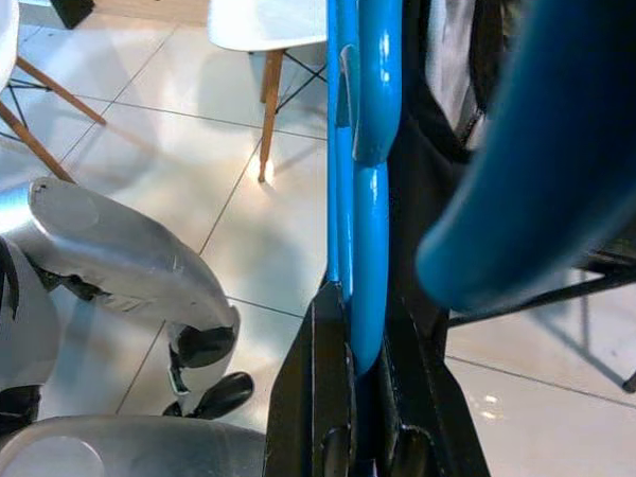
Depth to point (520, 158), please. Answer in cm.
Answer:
9.1 cm
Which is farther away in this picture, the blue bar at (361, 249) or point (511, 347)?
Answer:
Point (511, 347)
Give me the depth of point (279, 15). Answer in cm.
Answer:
88.5 cm
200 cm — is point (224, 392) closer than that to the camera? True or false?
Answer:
True
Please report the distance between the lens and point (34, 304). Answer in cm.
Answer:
30.8 cm
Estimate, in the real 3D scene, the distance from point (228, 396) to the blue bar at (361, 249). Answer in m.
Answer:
0.847 m
